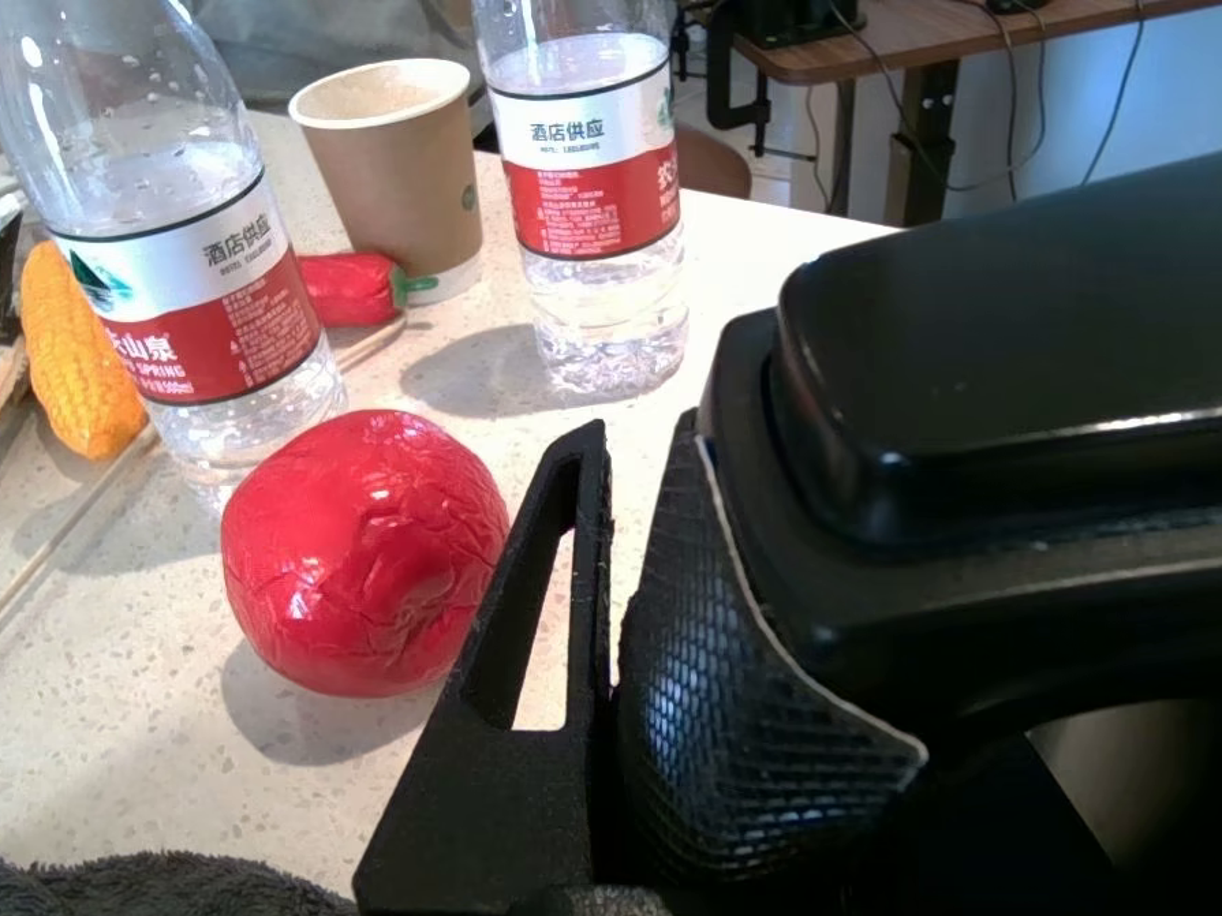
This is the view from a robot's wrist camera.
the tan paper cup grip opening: 0.066 m.
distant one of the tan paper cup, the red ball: The tan paper cup.
